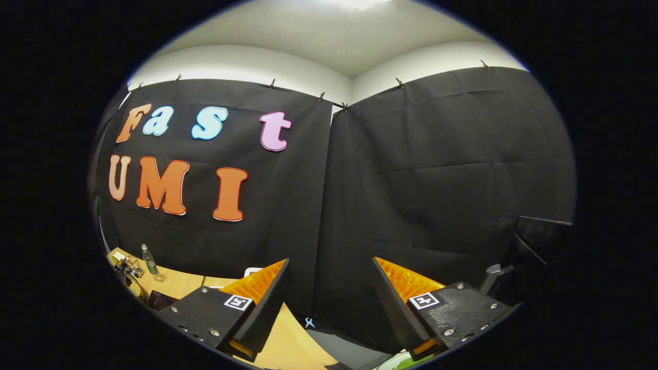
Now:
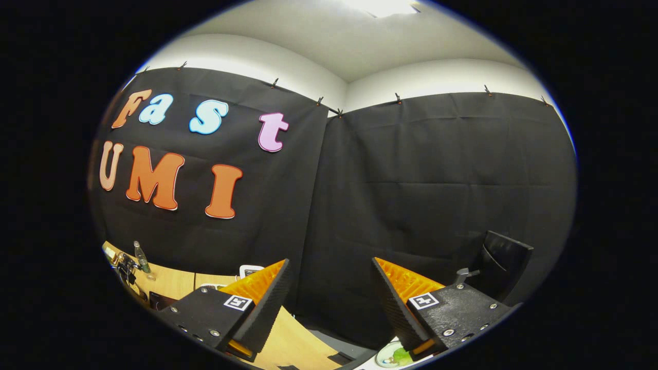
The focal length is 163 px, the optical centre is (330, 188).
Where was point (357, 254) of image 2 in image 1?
[374, 253]
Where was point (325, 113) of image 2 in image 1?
[329, 108]
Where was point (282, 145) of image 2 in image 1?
[286, 143]
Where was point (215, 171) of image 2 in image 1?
[219, 175]
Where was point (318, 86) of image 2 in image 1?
[321, 84]
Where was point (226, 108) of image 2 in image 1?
[225, 112]
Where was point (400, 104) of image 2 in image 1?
[403, 88]
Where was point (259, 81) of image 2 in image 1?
[256, 84]
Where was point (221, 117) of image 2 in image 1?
[221, 122]
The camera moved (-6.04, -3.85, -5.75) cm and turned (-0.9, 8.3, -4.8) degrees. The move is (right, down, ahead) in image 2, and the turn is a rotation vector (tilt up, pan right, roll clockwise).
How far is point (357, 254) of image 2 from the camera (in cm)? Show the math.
Match in image 1: (374, 253)
Lens distortion: too large to triangulate
Estimated depth: about 72.9 cm
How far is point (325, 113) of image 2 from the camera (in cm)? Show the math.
Match in image 1: (329, 108)
Lens distortion: too large to triangulate
Estimated depth: about 97.3 cm
